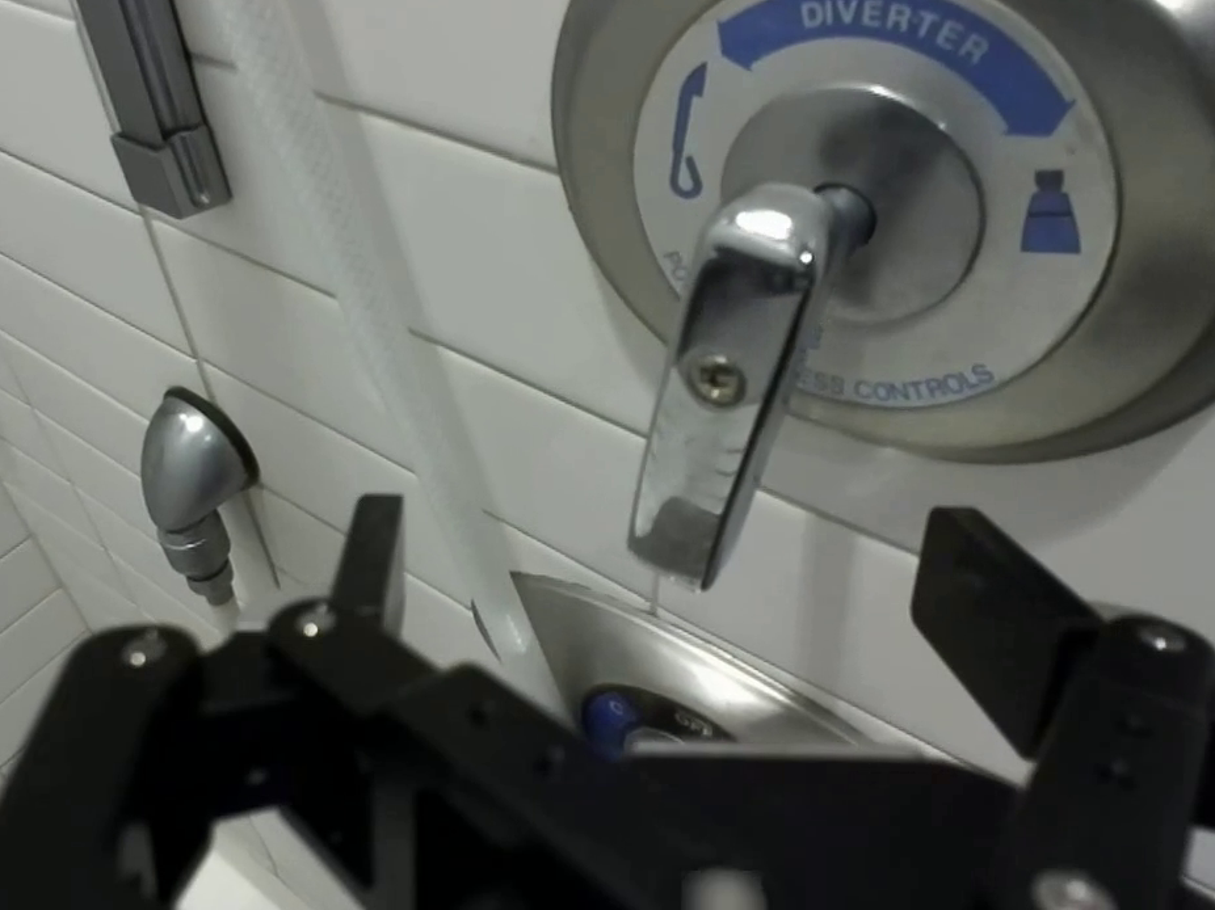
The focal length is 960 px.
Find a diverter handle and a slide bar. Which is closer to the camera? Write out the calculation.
Diverter handle: at (707, 425), depth ≈ 15.6 cm
Slide bar: at (143, 83), depth ≈ 29.1 cm
Comparison: 15.6 < 29.1
Closer: diverter handle
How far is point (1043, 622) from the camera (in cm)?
12.7
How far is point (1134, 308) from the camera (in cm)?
16.0
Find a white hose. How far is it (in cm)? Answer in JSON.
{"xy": [427, 399], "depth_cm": 31.9}
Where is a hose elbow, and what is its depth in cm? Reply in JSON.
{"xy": [192, 470], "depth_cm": 45.7}
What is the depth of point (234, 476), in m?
0.464
